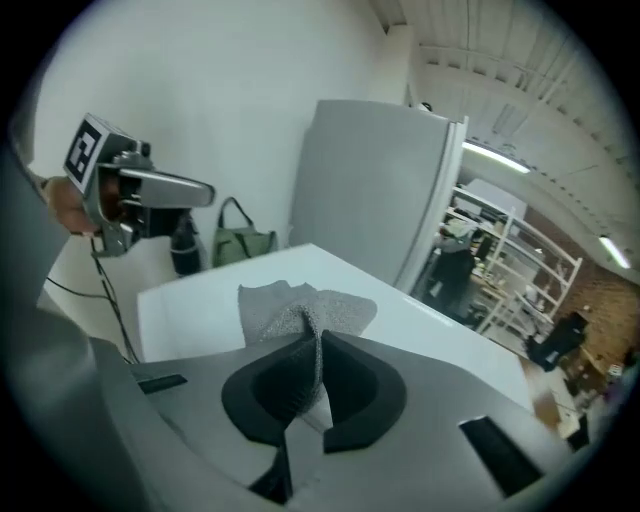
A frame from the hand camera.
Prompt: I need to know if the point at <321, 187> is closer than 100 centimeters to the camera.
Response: Yes

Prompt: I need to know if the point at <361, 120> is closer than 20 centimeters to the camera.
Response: No

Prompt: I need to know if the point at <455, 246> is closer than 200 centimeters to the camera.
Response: Yes

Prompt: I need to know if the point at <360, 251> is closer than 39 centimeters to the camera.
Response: No

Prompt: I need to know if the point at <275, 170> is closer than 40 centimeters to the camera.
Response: No

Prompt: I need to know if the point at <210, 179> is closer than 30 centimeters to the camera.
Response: No

